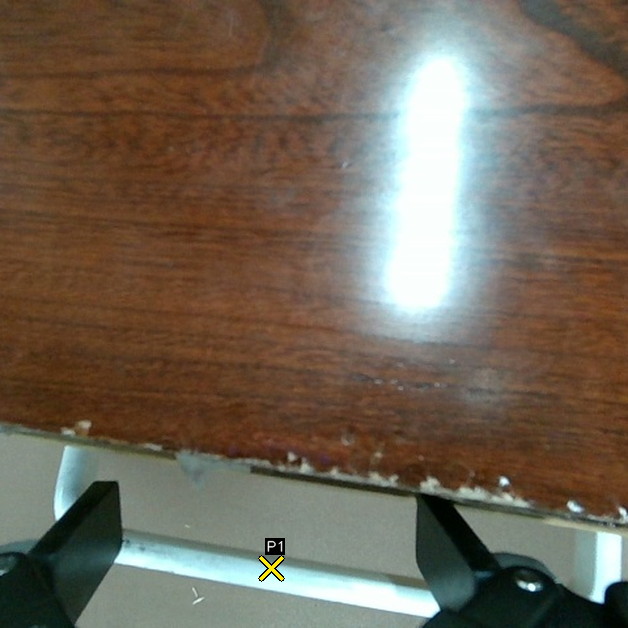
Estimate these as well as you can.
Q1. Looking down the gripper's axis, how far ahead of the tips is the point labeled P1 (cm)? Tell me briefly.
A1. 0.8 centimetres in the pointing direction.

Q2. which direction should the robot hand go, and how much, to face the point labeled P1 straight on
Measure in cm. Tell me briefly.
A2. I'd say 0.0 centimetres right and 2.4 centimetres down.

